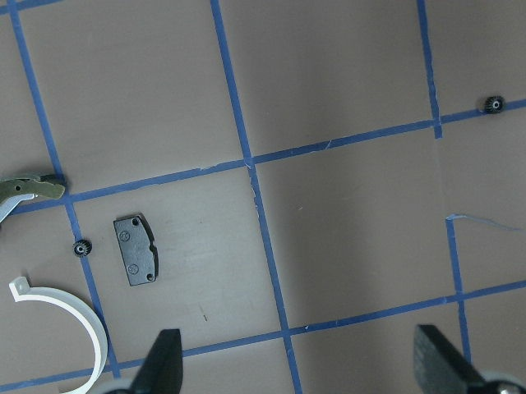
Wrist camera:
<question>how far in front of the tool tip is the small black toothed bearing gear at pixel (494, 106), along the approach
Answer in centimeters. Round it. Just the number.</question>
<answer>33</answer>
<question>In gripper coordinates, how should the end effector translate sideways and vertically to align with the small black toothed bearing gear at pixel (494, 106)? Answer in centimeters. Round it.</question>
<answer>right 27, up 14</answer>
